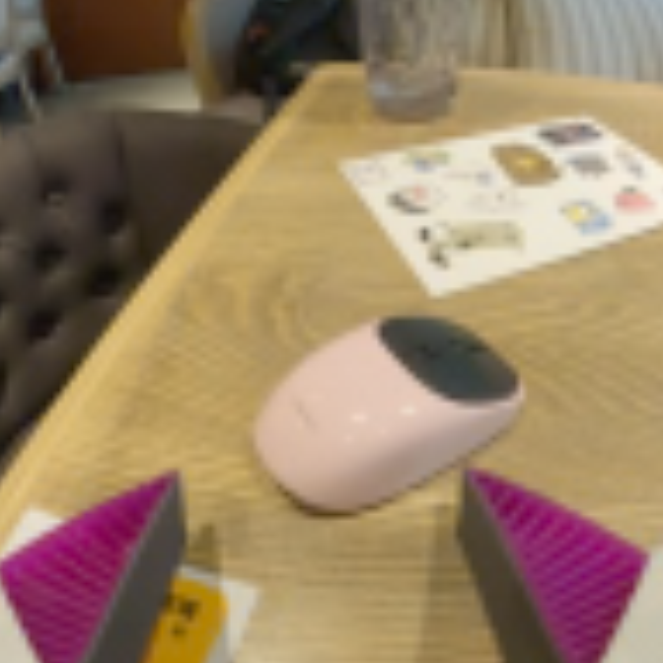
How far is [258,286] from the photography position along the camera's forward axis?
31.6cm

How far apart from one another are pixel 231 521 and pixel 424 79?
353mm

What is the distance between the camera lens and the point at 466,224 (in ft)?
1.12

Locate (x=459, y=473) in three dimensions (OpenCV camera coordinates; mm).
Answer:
(48, 54, 221)

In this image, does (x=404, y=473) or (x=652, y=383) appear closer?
(x=404, y=473)

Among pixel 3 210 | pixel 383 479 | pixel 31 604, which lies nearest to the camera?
pixel 31 604

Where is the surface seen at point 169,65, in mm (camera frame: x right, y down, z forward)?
(-887, -1436, 2987)

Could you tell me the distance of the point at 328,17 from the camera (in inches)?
44.03

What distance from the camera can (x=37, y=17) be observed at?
97.35 inches

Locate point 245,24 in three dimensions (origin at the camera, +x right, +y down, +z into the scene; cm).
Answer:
(-18.4, -65.9, 117.5)

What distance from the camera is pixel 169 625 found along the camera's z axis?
0.18 meters

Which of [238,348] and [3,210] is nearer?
[238,348]

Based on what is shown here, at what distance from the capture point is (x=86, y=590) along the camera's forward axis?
10.0 cm

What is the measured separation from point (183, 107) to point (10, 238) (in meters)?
2.21

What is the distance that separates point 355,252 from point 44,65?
3.31 meters

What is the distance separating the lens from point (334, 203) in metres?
0.37

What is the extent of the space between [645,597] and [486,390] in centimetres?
13.5

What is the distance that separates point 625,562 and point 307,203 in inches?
12.24

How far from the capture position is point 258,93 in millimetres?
1147

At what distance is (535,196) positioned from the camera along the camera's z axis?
35.7cm

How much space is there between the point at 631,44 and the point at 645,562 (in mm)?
1179

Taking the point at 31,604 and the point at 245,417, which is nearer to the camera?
the point at 31,604

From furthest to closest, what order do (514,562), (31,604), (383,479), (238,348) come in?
(238,348), (383,479), (514,562), (31,604)
